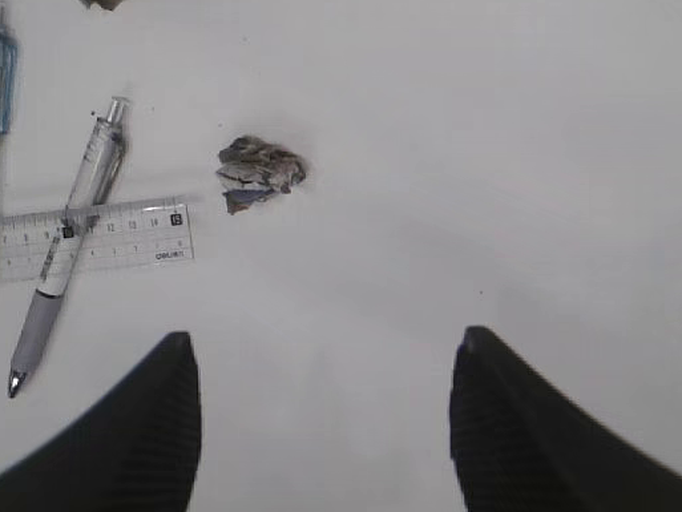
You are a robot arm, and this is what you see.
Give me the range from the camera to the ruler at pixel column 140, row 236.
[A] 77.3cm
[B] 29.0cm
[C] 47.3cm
[B]
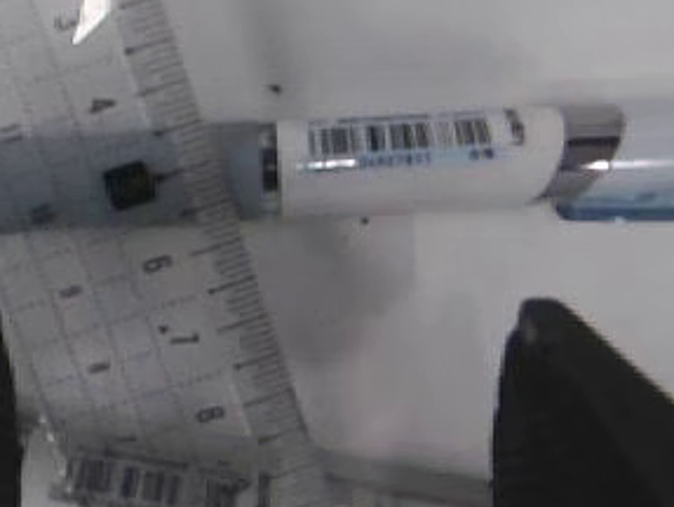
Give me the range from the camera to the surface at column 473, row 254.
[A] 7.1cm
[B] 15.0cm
[B]
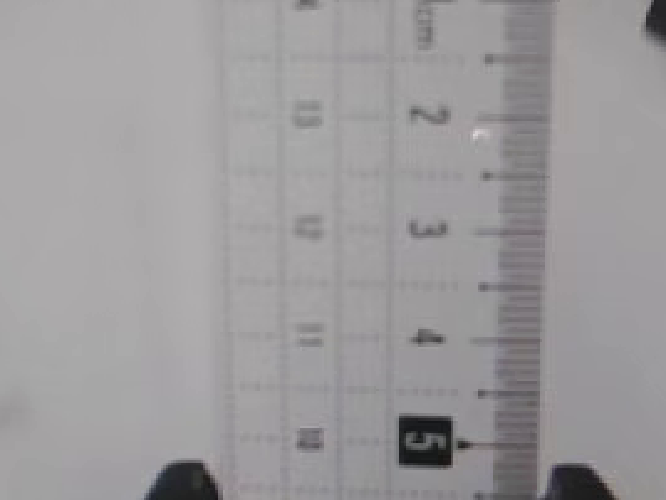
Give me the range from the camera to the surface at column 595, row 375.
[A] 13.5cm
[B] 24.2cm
[B]
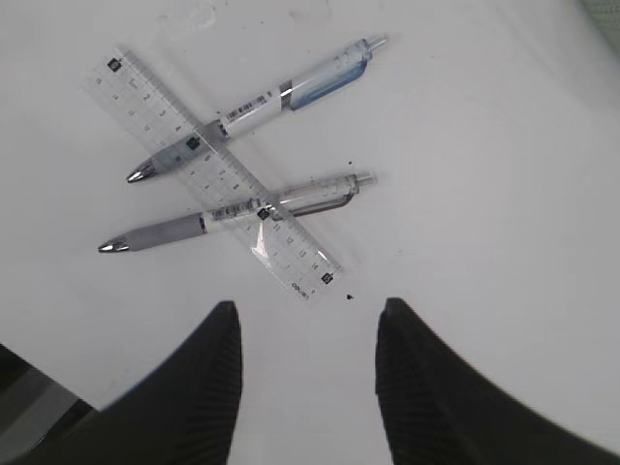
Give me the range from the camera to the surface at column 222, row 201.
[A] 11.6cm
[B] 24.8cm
[B]
